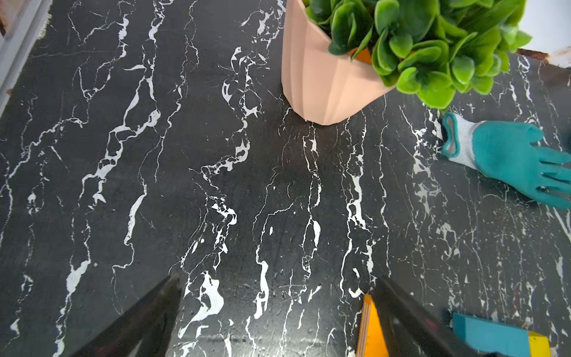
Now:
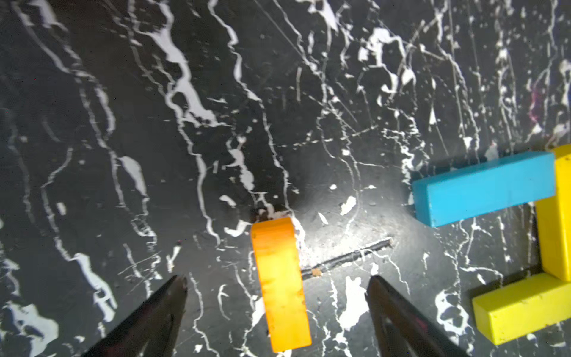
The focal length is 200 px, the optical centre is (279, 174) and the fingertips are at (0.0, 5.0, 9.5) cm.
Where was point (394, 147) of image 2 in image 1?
[446, 286]
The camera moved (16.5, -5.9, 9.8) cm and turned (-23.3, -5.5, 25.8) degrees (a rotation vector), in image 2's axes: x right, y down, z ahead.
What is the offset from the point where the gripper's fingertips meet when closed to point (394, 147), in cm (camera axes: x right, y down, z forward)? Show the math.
Same point in image 1: (446, 286)
Lens distortion: small
Corrected for the turn = (446, 286) rotated by (23.3, 5.5, -25.8) degrees = (485, 116)
Parallax in x = 485 - 394 = 91 px
Pixels from centre = 485 - 279 = 206 px
Depth = (focal length * move right - pixels from centre * move ahead) / parallax = (200 * 16.5 - 206 * 9.8) / 91 = (3300 - 2018.8) / 91 = 1281.2 / 91 = 14.1 cm
Right of the camera = (x - centre x) * depth / focal length = (394 - 279) * 14.1 / 200 = 8.1 cm
Down from the camera = (y - centre y) * depth / focal length = (147 - 174) * 14.1 / 200 = -1.9 cm
Offset = (right, down, depth) - fingertips = (8.1, -1.9, 14.1) - (0.0, 5.0, 9.5) = (8.1, -6.9, 4.6) cm
Would closing now pinch that exact spot? no
